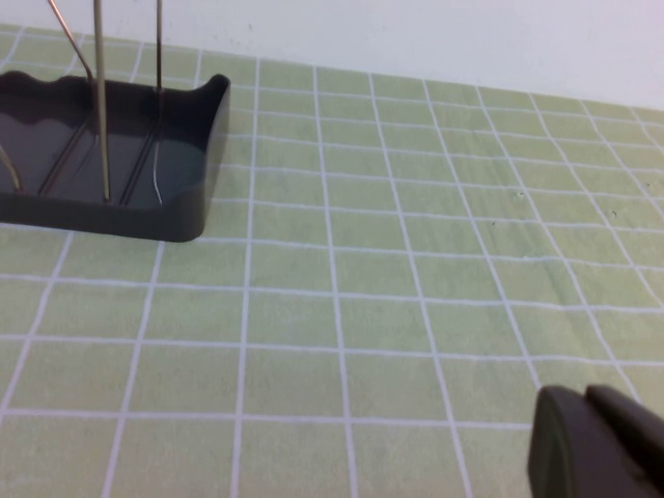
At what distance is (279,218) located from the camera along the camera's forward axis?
41.3 cm

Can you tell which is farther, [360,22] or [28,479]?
[360,22]

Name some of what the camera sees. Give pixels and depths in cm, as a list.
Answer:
- rack [134,156]: 44.3 cm

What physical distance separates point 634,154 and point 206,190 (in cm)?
39.7

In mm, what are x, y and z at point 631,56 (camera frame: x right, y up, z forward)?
(285, 196, 601)

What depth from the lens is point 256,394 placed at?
0.310m

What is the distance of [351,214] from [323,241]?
3.8cm

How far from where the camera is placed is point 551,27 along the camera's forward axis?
576 mm

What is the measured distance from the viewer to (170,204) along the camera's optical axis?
36.0 cm

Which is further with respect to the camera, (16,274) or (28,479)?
(16,274)

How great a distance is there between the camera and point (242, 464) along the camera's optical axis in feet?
0.924

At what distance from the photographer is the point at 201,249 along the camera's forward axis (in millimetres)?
378

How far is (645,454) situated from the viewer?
3.59 inches

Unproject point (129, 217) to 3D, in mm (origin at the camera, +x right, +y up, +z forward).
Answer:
(-115, 26, 363)

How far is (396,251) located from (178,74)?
0.256 metres

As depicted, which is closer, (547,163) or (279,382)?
(279,382)

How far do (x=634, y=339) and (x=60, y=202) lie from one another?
1.144 feet

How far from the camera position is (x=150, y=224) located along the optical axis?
14.42 inches
